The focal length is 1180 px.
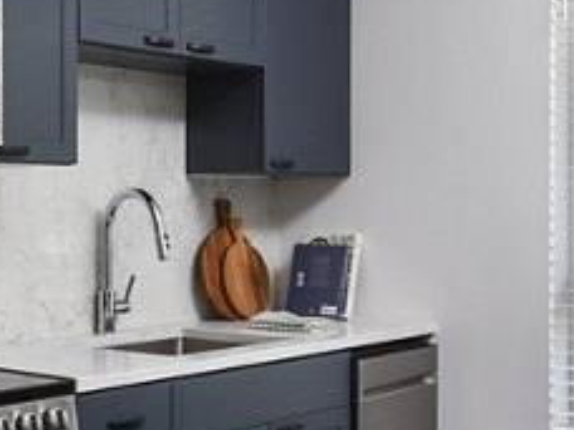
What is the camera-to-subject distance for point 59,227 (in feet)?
11.2

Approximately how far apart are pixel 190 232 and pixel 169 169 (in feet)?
0.76

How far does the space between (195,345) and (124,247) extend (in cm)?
37

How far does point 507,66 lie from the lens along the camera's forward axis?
379 cm

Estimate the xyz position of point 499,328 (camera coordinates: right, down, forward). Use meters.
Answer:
(0.66, 0.36, 3.79)

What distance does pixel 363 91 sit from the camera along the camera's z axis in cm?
410

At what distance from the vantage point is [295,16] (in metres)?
3.87

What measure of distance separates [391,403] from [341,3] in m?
1.37

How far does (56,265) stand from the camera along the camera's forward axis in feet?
11.1

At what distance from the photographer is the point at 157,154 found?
3775mm

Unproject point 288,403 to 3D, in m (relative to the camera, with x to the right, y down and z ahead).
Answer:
(0.00, 0.52, 3.27)

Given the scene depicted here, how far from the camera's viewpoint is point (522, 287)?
375 centimetres

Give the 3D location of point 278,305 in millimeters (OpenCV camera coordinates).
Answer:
(-34, 323, 4223)

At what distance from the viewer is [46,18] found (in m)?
2.94

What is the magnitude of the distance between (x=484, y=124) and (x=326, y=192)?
631 millimetres

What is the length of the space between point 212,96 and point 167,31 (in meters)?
0.53

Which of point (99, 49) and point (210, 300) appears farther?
point (210, 300)

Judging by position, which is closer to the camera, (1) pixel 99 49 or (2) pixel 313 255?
(1) pixel 99 49

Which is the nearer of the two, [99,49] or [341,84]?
[99,49]

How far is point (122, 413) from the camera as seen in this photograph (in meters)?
2.72

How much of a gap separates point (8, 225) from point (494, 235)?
1.53 meters
